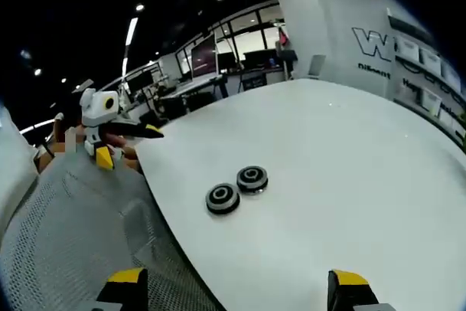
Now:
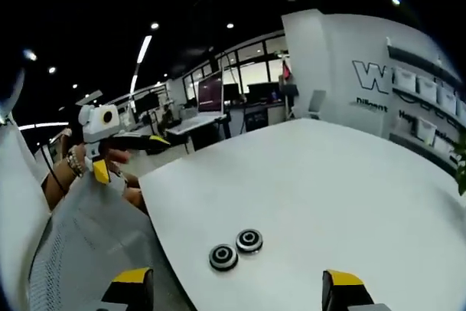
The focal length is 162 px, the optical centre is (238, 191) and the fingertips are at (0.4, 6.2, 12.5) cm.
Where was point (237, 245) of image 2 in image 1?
[238, 183]
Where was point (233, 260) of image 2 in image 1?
[233, 201]
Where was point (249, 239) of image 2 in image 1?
[251, 175]
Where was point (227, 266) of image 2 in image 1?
[226, 208]
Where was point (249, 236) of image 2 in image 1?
[251, 172]
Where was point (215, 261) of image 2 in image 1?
[212, 203]
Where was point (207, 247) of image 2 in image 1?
[204, 189]
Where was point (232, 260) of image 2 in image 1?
[232, 200]
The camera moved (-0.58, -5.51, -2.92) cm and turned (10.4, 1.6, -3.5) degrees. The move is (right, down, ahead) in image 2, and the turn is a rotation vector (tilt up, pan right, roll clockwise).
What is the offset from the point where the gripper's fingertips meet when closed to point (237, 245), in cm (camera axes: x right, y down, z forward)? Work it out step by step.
Match in image 1: (238, 183)
Lens distortion: small
Corrected for the turn = (238, 183) rotated by (-10.4, -1.6, 3.5) degrees = (233, 212)
Parallax in y = 212 - 245 = -33 px
Pixels from centre = 212 - 191 = 21 px
Depth = (focal length × move down - pixels from centre × move ahead) / parallax = (162 × (-5.51) - 21 × (-2.92)) / (-33) = (-892.62 - (-61.32)) / (-33) = -831.3 / (-33) = 25.2 cm
Right of the camera ≈ -0.1 cm
Down from the camera ≈ 8.7 cm
Offset = (right, down, depth) - fingertips = (-0.1, 8.7, 25.2) - (0.4, 6.2, 12.5) = (-0.5, 2.5, 12.7) cm
Between the fingers? no
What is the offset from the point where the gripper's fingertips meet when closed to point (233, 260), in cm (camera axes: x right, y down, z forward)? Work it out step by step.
Match in image 1: (233, 201)
Lens distortion: too large to triangulate
Estimated depth ≈ 22.0 cm
Right of the camera ≈ -0.7 cm
Down from the camera ≈ 10.0 cm
Offset = (right, down, depth) - fingertips = (-0.7, 10.0, 22.0) - (0.4, 6.2, 12.5) = (-1.1, 3.8, 9.5) cm
Between the fingers? no
